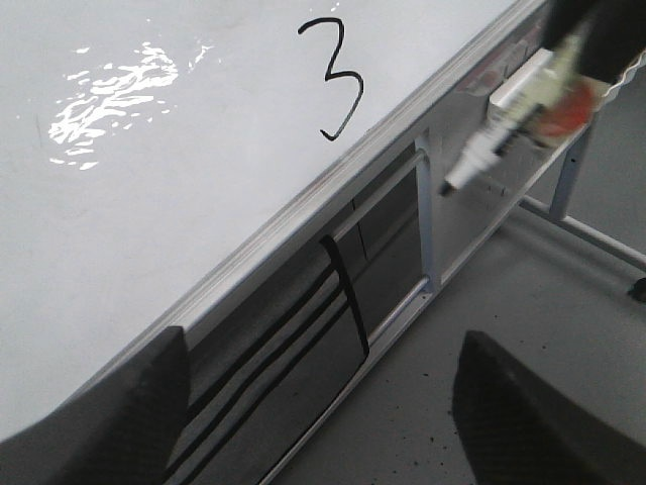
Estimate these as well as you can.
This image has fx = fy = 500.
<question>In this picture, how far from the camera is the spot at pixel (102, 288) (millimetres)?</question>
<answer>Looks like 290 mm.</answer>
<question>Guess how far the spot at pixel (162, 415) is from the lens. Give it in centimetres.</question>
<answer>It's roughly 9.7 cm from the lens.</answer>
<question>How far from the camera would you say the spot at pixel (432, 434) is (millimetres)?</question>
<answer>1031 mm or so.</answer>
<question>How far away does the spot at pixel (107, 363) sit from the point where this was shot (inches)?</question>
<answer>Close to 11.7 in.</answer>
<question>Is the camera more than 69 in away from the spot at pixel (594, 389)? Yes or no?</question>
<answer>no</answer>
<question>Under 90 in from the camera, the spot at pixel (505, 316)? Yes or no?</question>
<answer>yes</answer>
